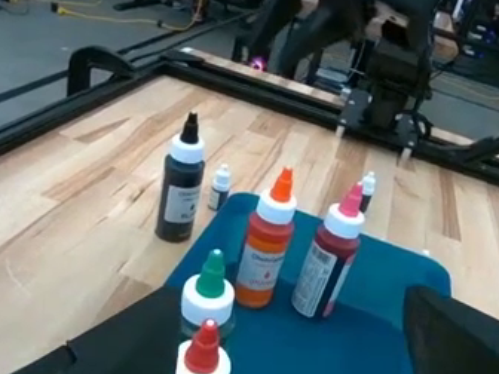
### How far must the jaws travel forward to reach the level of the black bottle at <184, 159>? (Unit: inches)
11.6 inches

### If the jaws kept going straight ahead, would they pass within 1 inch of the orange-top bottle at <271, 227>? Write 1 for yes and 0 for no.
0

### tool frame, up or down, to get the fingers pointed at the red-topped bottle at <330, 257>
down

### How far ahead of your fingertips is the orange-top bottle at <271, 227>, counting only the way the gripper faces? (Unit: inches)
9.1 inches

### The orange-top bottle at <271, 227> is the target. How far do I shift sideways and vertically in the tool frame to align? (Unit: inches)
0.1 inches right, 2.6 inches down

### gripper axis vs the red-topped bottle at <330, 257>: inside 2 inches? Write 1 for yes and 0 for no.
0

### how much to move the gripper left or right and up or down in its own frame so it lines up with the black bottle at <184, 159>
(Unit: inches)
2.6 inches left, 1.1 inches down

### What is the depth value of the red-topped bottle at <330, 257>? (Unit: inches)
14.2 inches

